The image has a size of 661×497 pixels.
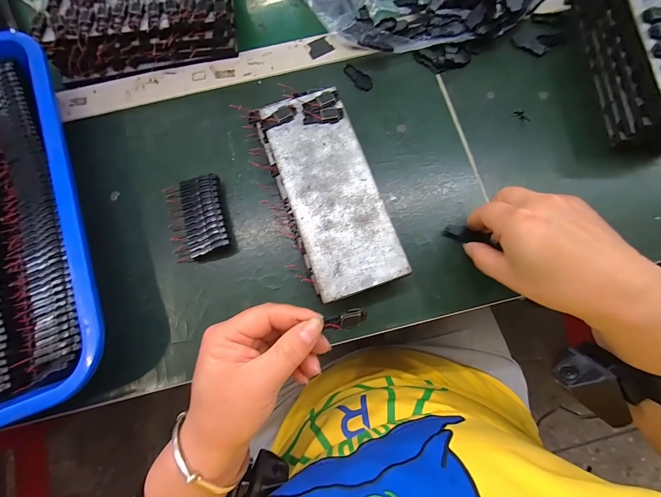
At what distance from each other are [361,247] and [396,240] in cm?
3.1

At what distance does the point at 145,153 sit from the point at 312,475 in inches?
13.34

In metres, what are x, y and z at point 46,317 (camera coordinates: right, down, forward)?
(-0.233, 0.057, 0.240)

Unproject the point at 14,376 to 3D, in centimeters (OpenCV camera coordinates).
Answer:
(-25.0, 10.1, 23.2)

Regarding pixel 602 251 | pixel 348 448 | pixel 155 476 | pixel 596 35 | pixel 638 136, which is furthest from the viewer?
pixel 596 35

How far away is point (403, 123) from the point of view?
1.022 feet

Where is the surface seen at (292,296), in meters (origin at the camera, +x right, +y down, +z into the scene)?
(-0.035, 0.044, 0.270)

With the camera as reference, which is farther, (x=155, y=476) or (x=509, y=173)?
(x=509, y=173)

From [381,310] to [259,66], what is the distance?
0.297 metres

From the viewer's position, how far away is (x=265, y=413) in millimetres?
184

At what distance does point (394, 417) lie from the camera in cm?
27.4

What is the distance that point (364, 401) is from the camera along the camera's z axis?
0.972ft

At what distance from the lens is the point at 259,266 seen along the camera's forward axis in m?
0.278

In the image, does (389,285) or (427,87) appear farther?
(427,87)

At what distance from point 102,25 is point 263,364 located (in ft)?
1.242

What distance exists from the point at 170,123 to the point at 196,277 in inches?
6.96

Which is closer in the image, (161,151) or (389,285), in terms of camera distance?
(389,285)

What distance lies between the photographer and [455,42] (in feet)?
1.060

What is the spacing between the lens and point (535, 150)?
0.991 ft

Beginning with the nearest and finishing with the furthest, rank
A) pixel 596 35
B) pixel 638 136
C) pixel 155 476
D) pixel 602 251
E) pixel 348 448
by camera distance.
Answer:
pixel 602 251 → pixel 155 476 → pixel 348 448 → pixel 638 136 → pixel 596 35

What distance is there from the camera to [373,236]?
25.6cm

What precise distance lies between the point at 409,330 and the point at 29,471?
1.247 meters

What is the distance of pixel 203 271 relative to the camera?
274 mm
